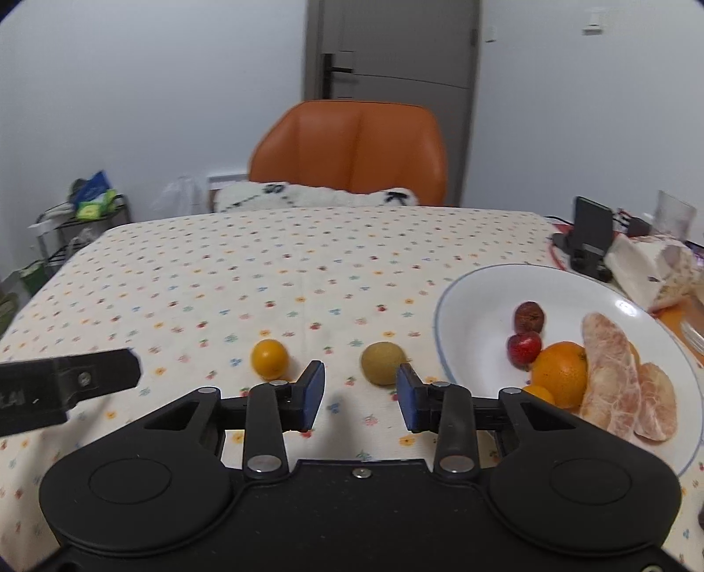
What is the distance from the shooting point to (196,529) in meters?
0.036

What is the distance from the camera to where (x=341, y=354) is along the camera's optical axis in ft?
0.700

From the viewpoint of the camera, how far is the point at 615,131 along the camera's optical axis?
676mm

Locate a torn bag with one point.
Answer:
(656, 273)

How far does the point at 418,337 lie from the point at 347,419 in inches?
3.38

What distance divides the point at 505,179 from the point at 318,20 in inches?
45.66

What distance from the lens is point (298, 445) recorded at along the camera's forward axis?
154 mm

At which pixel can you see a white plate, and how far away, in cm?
(475, 299), 22.5 cm

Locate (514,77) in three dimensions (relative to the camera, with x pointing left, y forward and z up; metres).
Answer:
(-0.663, 1.103, 0.931)

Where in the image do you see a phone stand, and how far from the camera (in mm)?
[592,238], 340 mm

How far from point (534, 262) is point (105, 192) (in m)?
1.930

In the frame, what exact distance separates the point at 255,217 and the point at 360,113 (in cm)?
47.6

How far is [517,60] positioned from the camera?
104.7 cm

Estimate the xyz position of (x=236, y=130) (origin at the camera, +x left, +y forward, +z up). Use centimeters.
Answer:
(61.5, 139.8, 78.3)

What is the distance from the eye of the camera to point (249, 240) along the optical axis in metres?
0.358

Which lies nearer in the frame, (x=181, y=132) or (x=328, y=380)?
(x=328, y=380)

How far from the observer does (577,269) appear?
1.093 ft

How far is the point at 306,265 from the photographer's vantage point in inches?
12.14

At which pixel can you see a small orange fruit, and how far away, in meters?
(269,359), 0.182 meters

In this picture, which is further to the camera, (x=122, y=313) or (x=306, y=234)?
(x=306, y=234)

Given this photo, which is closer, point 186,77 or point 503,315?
point 503,315

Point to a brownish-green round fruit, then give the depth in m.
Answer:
[383, 363], 0.183 m

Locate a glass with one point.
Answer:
(673,216)
